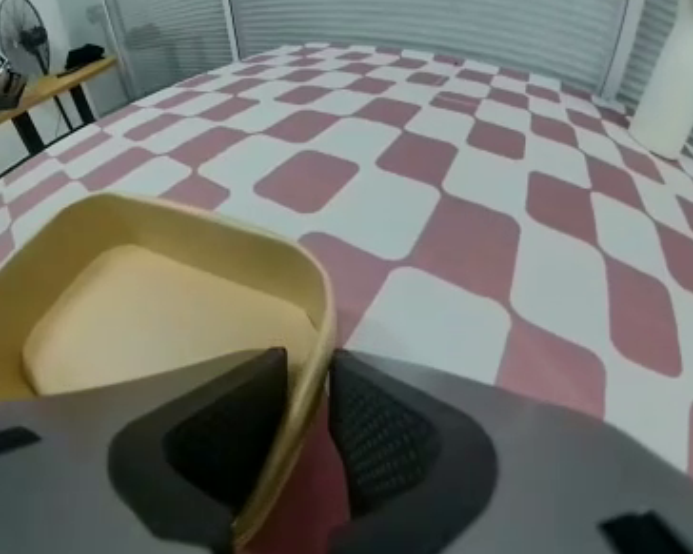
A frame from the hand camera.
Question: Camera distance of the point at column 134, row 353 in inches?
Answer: 5.0 inches.

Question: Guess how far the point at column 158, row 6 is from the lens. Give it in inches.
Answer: 27.6 inches.

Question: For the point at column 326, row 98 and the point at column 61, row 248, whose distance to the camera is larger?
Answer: The point at column 326, row 98.

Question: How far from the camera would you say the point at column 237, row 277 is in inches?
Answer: 5.4 inches.

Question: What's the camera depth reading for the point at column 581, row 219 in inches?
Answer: 8.0 inches.

